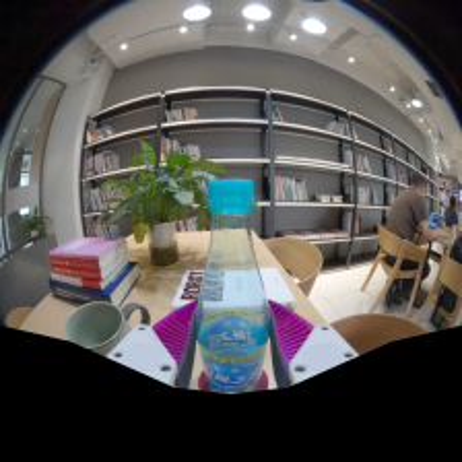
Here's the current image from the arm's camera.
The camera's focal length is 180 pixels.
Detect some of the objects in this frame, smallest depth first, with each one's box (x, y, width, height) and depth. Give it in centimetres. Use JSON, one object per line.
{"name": "pink book", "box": [50, 237, 76, 23], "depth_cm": 30.2}
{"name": "white book", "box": [171, 268, 124, 41], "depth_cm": 36.7}
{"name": "green potted plant", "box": [97, 140, 130, 126], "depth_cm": 39.5}
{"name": "wooden chair", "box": [264, 237, 60, 58], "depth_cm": 72.3}
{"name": "white book", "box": [188, 144, 12, 17], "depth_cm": 168.3}
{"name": "black metal bookshelf", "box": [80, 87, 359, 181], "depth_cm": 178.0}

